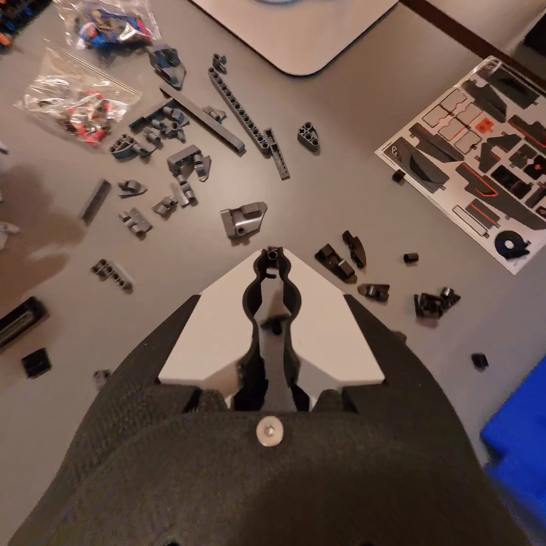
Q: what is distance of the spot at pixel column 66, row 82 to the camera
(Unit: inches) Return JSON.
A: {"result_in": 8.6}
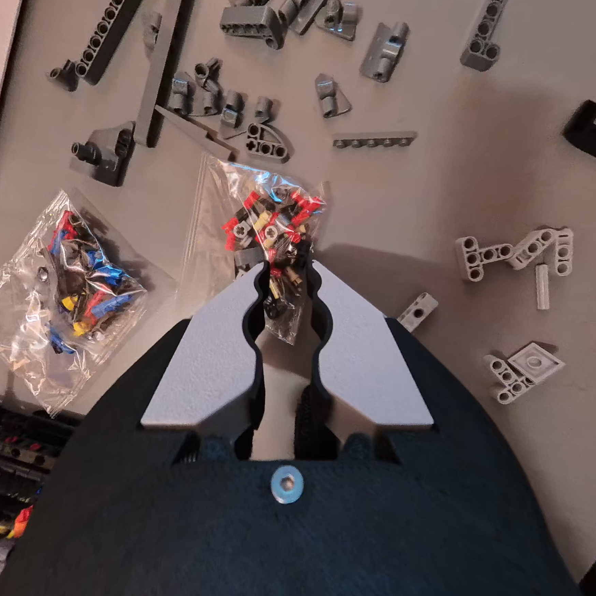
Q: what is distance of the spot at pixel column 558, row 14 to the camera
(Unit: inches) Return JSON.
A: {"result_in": 5.3}
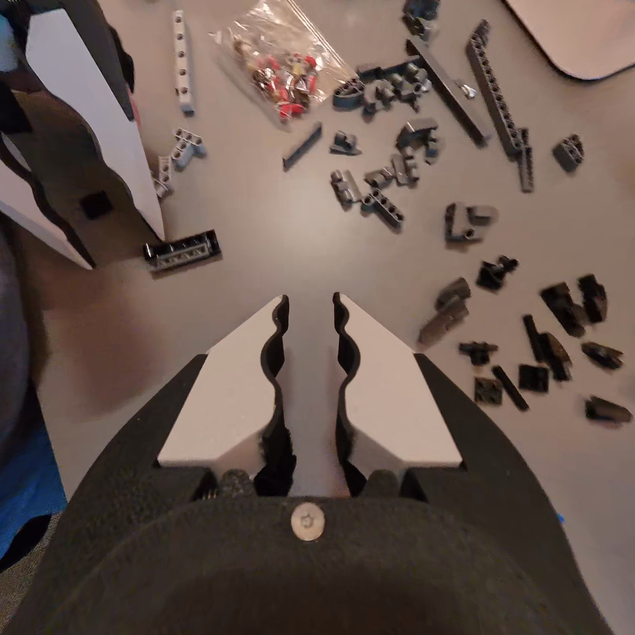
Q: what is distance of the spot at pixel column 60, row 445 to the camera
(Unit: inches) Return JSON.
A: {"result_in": 6.6}
